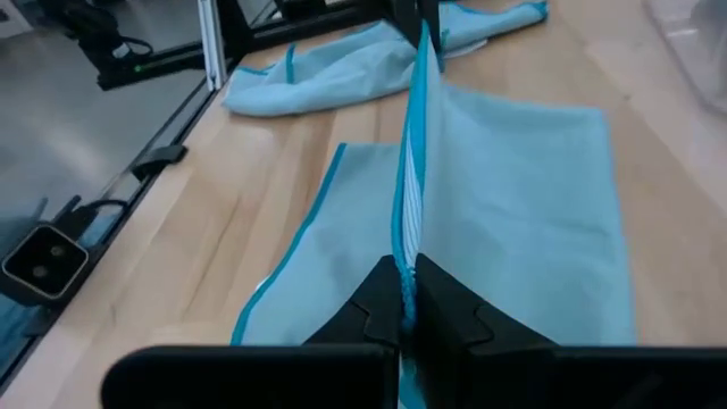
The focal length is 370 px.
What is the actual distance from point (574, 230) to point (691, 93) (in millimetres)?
154

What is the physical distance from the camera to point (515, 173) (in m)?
0.240

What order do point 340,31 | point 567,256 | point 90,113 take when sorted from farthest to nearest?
point 90,113 > point 340,31 > point 567,256

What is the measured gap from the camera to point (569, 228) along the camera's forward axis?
20.2 cm

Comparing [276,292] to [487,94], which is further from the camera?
[487,94]

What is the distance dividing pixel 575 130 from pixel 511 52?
0.476 ft

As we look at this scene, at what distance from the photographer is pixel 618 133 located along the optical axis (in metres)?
0.245

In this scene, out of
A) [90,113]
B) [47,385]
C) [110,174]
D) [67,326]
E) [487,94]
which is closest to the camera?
[47,385]

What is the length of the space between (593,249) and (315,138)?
0.243m

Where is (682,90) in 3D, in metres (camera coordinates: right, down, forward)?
(0.225, -0.082, 0.259)

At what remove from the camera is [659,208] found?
0.198 m

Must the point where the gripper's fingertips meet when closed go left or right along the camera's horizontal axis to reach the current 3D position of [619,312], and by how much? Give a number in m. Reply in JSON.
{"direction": "right", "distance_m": 0.104}

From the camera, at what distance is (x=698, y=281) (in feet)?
0.546

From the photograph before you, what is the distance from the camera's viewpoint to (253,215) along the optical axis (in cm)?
28.7

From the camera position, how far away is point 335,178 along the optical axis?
0.291 metres

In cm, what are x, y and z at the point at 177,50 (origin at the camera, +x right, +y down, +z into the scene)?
(-31.8, -26.4, 62.0)

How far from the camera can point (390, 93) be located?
366 mm

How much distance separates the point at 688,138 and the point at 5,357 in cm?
47.2

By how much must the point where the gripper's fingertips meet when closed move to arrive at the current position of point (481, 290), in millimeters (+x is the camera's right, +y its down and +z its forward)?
(49, 25, 79)

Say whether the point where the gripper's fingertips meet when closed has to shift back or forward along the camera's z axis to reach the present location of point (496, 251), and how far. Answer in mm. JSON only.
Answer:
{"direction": "forward", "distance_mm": 94}

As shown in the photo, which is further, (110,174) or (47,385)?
(110,174)

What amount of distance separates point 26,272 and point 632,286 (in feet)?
1.199

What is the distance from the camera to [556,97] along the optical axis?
29.1cm

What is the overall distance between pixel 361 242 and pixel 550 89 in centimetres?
20.6

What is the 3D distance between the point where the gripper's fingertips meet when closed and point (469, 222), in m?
0.121

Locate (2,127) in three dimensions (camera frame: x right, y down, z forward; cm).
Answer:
(-320.4, -69.1, 322.7)

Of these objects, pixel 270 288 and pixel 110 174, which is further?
pixel 110 174
